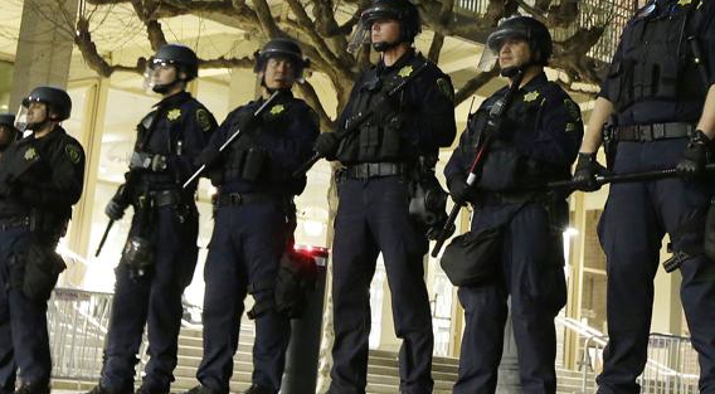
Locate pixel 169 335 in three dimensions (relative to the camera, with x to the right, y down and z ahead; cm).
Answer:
(-103, 76, 746)

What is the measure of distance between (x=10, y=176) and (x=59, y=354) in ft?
18.9

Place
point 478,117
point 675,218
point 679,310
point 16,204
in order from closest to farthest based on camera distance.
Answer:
point 675,218, point 478,117, point 16,204, point 679,310

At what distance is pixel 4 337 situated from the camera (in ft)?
27.1

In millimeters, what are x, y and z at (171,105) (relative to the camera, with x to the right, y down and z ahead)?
(-1082, -537, 7853)

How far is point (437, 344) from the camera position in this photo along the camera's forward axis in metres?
22.9

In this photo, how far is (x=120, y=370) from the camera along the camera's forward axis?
7485mm

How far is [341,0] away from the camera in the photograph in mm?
13165

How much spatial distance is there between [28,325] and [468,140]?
9.99 feet

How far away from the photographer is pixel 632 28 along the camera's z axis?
5.83 m

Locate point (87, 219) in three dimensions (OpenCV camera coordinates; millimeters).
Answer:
(-4216, 348, 21192)

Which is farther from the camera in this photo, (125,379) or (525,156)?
(125,379)

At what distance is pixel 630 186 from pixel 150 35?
305 inches

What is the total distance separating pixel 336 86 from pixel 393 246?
6460 millimetres

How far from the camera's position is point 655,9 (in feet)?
18.9

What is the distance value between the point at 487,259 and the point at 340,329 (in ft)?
2.80

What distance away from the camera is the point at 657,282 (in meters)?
23.4

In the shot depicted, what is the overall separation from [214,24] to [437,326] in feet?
23.9

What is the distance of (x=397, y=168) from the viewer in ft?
21.4

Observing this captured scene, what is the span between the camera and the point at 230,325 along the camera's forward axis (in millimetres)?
7246

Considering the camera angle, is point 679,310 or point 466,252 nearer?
point 466,252

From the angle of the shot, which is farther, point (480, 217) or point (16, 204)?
point (16, 204)

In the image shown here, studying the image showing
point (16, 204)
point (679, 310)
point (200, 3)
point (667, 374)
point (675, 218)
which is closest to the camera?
point (675, 218)
